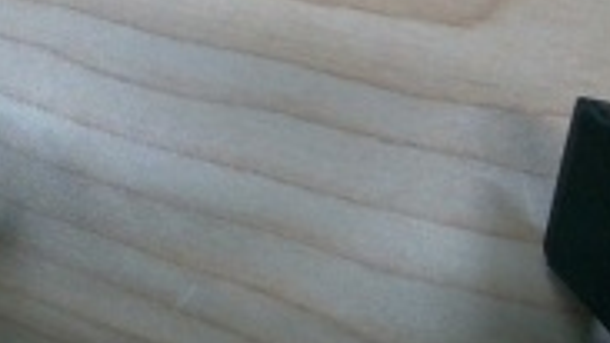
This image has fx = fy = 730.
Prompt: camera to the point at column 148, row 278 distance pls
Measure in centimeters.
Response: About 9.8 cm.

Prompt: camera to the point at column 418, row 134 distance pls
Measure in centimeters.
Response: About 11.2 cm.

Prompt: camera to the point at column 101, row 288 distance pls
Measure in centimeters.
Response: About 9.7 cm.

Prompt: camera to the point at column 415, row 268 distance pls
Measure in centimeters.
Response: About 10.4 cm.

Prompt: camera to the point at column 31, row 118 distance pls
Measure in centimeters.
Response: About 10.5 cm.

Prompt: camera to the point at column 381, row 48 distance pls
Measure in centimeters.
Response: About 11.7 cm.

